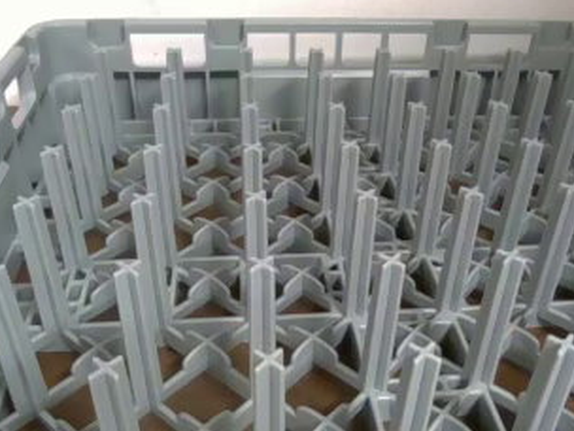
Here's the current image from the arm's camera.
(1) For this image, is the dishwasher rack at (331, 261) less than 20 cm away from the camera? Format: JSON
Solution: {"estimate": false}
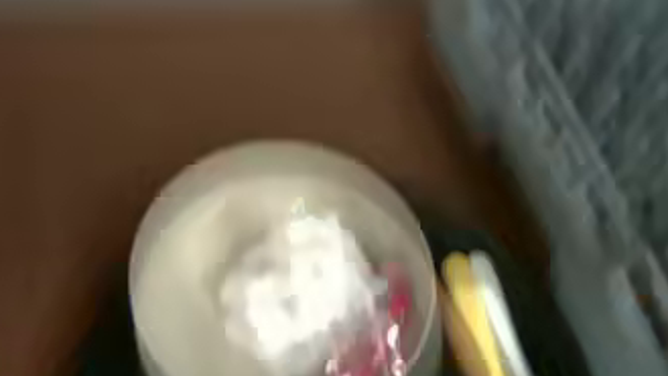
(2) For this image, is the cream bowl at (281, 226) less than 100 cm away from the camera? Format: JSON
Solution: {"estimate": true}
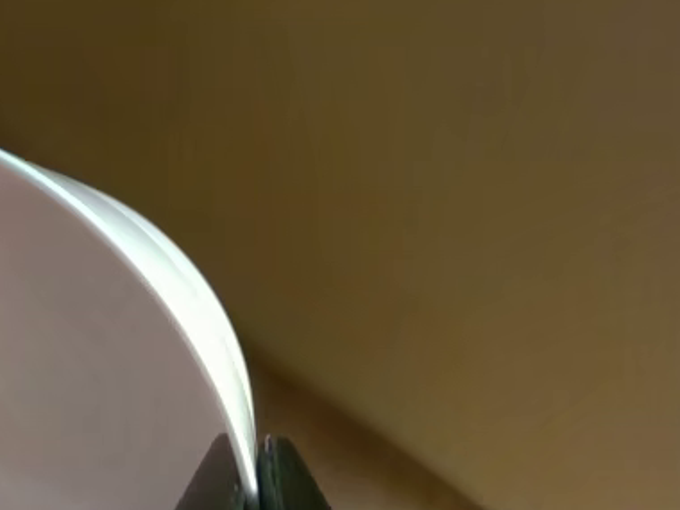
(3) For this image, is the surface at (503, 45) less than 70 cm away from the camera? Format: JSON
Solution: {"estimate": true}
